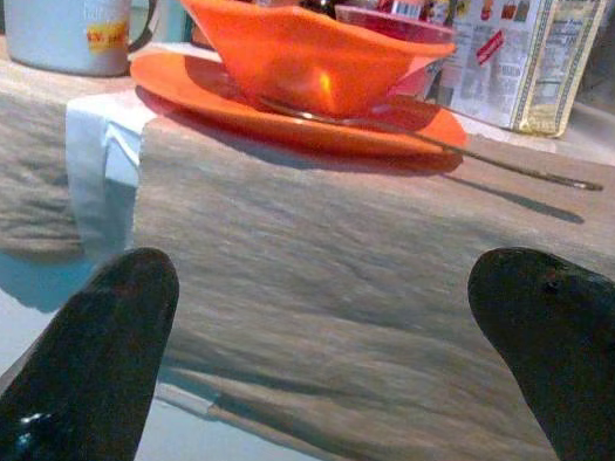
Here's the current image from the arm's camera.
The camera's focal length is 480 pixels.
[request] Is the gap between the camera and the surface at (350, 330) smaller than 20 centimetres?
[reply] Nope.
